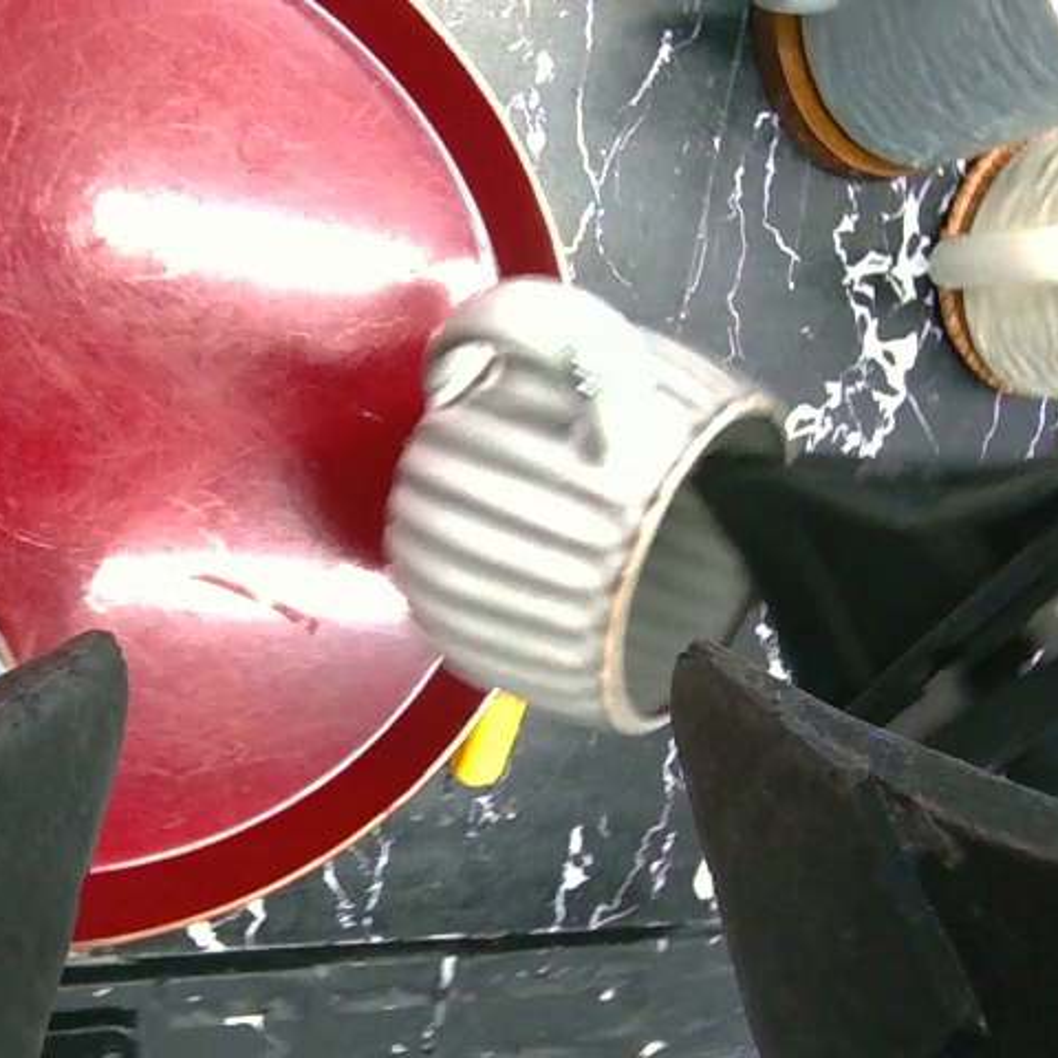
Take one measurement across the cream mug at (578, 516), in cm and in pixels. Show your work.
True size: about 9.0 cm
Edge pixels: (532, 705), (628, 320)
Apparent size = sqrt((628 - 532)^2 + (705 - 320)^2) = 397 px
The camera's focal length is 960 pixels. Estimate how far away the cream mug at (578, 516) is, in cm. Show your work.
Distance = focal length * true size / apparent size = 960 * 9.0 / 397 = 21.8 cm
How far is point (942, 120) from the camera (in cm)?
29.7
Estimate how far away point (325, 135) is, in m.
0.278
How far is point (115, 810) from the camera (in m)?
0.298
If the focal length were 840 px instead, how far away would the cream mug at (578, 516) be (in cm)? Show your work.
Distance = focal length * true size / apparent size = 840 * 9.0 / 397 = 19.0 cm
